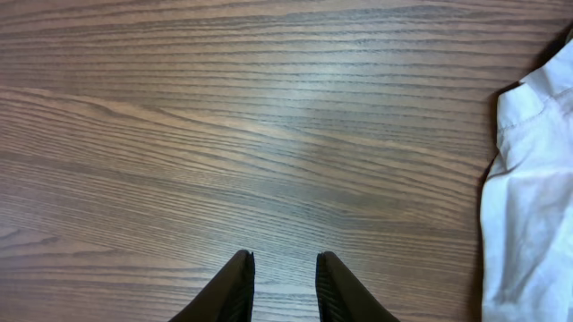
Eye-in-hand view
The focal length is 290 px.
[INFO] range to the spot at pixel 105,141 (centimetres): 30.2
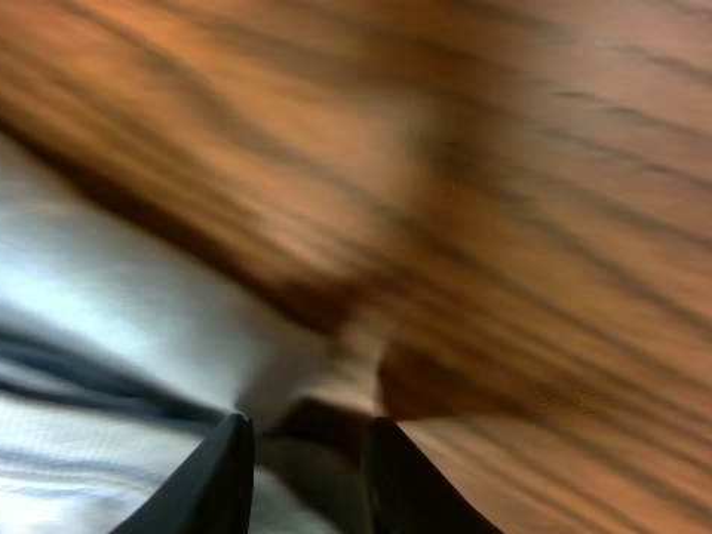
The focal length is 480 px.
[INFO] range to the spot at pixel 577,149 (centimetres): 8.2
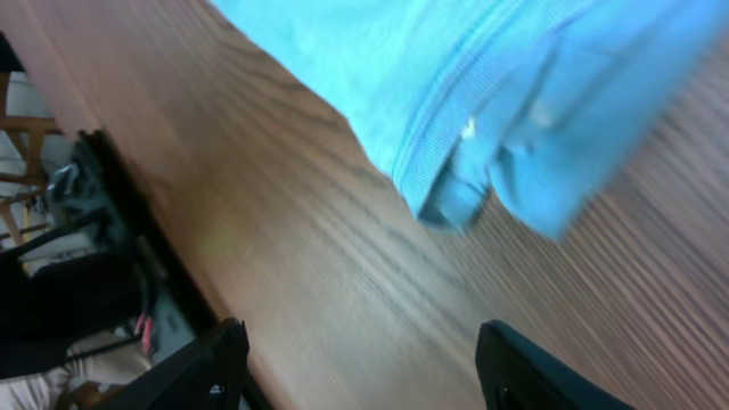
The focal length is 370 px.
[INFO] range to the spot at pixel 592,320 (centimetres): 17.3
